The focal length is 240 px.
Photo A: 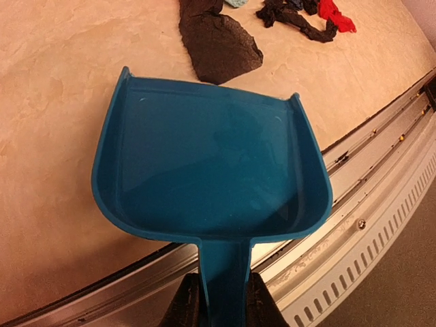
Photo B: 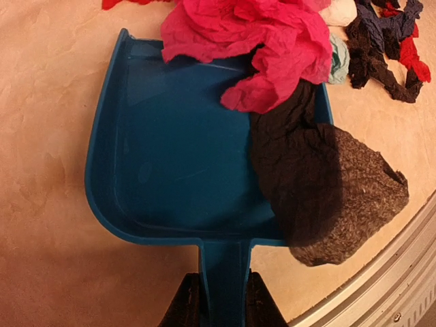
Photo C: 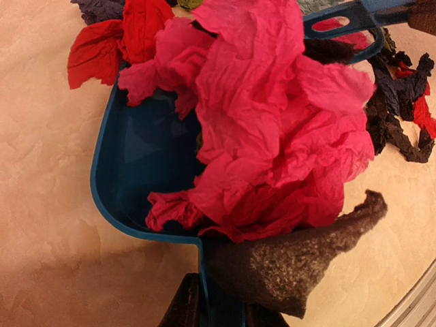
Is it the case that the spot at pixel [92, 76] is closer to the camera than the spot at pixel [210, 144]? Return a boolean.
False
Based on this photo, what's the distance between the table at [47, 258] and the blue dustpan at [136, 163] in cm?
7.7
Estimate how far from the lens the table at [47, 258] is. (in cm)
10.4
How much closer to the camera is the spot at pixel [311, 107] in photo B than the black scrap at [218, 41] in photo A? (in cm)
6.2
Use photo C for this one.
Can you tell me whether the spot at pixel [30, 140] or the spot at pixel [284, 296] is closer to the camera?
spot at pixel [284, 296]
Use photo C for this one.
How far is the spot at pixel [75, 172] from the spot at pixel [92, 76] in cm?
6.5
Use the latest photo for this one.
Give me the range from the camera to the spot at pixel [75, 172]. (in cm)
12.2
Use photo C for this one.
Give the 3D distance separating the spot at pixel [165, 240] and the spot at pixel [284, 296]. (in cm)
4.7
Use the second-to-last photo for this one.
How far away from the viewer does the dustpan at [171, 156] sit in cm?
12.1
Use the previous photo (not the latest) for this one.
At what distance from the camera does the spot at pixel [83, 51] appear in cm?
11.7
